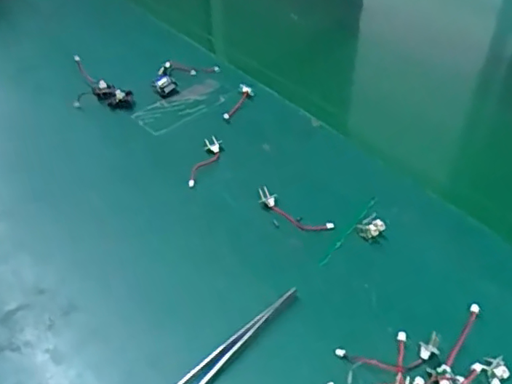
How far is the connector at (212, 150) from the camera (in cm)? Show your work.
Opposite edges: (215, 136), (192, 188)
Physical span: about 4.8 cm
Span in the image = sqrt((215 - 192)^2 + (188 - 136)^2) = 57 px
Focal length: about 560 px
Depth = focal length * physical span / span in the image = 560 * 4.8 / 57 = 47.2 cm
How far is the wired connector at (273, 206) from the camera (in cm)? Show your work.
Opposite edges: (258, 188), (333, 229)
Physical span: about 6.4 cm
Span in the image = sqrt((333 - 258)^2 + (229 - 188)^2) = 85 px
Depth = focal length * physical span / span in the image = 560 * 6.4 / 85 = 42.2 cm
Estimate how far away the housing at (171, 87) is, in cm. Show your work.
Opposite edges: (159, 96), (217, 66)
Physical span: about 7.0 cm
Span in the image = sqrt((217 - 159)^2 + (96 - 66)^2) = 65 px
Depth = focal length * physical span / span in the image = 560 * 7.0 / 65 = 60.3 cm
